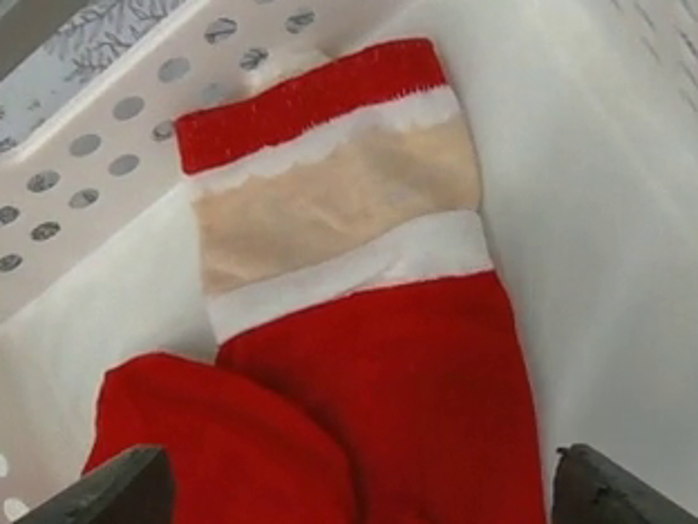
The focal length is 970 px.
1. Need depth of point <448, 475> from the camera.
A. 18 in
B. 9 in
B. 9 in
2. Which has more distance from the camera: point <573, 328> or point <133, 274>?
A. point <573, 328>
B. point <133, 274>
B. point <133, 274>
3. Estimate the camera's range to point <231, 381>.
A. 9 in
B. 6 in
A. 9 in
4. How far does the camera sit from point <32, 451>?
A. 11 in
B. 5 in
A. 11 in
